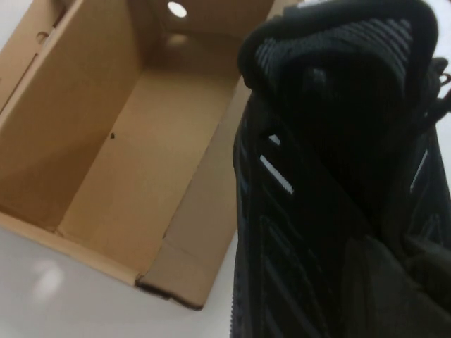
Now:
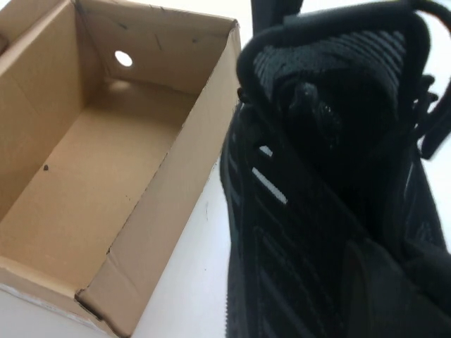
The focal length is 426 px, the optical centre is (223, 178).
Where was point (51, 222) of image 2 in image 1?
[122, 192]
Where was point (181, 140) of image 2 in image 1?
[234, 105]
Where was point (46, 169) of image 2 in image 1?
[112, 137]
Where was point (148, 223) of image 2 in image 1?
[206, 199]
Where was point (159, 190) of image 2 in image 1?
[214, 163]
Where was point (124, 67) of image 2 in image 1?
[179, 18]
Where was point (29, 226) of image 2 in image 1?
[102, 196]
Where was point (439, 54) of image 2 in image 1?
out of view
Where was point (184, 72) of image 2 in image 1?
[241, 18]
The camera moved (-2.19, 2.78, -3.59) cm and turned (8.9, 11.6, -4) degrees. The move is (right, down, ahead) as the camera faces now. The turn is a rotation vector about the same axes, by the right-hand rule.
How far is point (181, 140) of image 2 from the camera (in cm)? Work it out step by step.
In image 1: (234, 105)
Lens distortion: small
Corrected for the turn = (234, 105) rotated by (-8.9, -11.6, 4) degrees = (150, 169)
Disparity in x = 150 - 181 = -31 px
Pixels from centre = 150 - 223 = -73 px
Depth = (focal length × move right - pixels from centre × move ahead) / disparity = (426 × (-2.19) - (-73) × (-3.59)) / (-31) = (-932.94 - 262.07) / (-31) = -1195.01 / (-31) = 38.5 cm
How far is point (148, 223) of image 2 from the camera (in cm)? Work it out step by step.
In image 1: (206, 199)
Lens distortion: small
Corrected for the turn = (206, 199) rotated by (-8.9, -11.6, 4) degrees = (112, 264)
Disparity in y = 264 - 223 = 41 px
Pixels from centre = 264 - 178 = 86 px
Depth = (focal length × move down - pixels from centre × move ahead) / disparity = (426 × 2.78 - 86 × (-3.59)) / 41 = (1184.28 - (-308.74)) / 41 = 1493.02 / 41 = 36.4 cm
